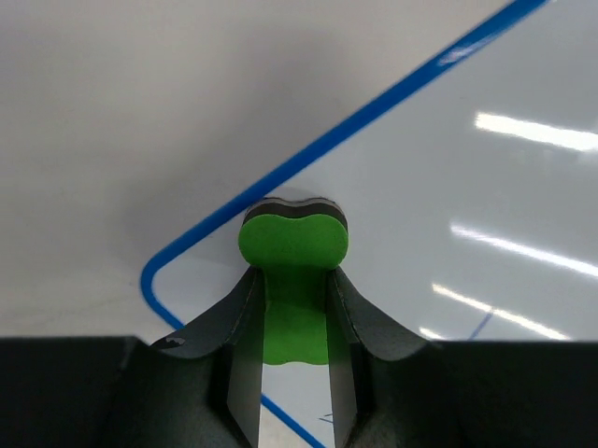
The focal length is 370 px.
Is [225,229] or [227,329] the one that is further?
[225,229]

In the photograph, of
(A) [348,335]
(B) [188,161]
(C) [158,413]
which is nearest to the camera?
(C) [158,413]

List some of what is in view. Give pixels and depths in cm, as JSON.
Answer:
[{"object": "eraser", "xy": [293, 245], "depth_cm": 12.7}]

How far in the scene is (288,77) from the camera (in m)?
0.213

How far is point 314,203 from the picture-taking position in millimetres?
135

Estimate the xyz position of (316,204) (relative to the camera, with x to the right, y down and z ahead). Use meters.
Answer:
(0.005, -0.009, 0.133)

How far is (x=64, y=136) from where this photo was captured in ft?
0.544

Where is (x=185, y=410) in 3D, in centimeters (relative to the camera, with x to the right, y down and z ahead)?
(-1.6, 2.6, 5.2)

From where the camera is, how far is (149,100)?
181 mm

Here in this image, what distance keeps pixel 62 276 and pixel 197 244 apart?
76 mm

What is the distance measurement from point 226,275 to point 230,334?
0.243 ft

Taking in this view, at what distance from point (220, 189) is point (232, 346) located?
0.457 feet

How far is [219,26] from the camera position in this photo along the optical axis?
7.61 inches

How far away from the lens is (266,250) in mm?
128

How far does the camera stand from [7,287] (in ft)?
0.528

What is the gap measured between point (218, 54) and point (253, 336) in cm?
15.9

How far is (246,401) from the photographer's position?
86 millimetres

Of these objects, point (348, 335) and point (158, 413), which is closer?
point (158, 413)
